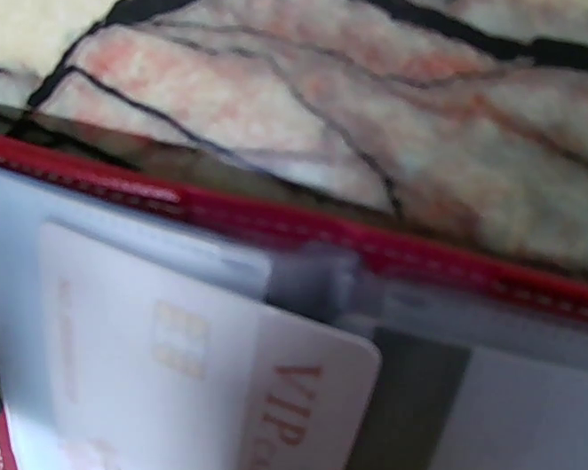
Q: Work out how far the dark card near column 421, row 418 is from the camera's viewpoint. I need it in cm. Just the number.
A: 7.9
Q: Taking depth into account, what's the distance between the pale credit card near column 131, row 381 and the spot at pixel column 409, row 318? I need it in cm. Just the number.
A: 4.6
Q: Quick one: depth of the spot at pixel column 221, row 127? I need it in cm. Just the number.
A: 8.0
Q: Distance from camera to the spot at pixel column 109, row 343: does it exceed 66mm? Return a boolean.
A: true
